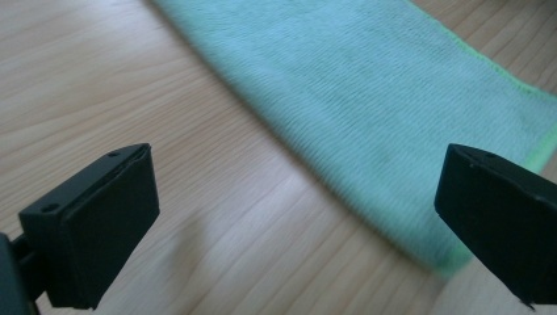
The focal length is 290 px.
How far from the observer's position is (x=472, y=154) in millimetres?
73

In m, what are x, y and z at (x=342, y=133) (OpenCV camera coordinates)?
(0.030, -0.012, 0.135)

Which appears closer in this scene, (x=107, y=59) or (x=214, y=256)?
(x=214, y=256)

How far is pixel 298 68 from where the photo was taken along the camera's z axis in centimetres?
15.2

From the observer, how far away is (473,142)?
13.0cm

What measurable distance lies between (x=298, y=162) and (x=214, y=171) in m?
0.039

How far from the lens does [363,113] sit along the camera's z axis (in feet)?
0.464

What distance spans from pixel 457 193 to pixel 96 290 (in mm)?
91

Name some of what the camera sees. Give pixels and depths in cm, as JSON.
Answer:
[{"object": "cloth", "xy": [368, 99], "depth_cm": 14.6}]

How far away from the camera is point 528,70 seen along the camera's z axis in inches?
6.63

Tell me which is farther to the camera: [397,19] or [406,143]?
[397,19]

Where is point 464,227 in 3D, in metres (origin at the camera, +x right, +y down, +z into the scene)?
(0.049, 0.018, 0.074)

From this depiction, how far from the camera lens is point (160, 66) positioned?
157 millimetres

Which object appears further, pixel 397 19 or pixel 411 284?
pixel 397 19

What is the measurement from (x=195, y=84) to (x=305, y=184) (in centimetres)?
8.0

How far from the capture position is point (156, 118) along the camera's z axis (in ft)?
0.464

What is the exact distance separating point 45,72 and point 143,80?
0.053 metres

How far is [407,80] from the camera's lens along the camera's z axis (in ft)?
0.502
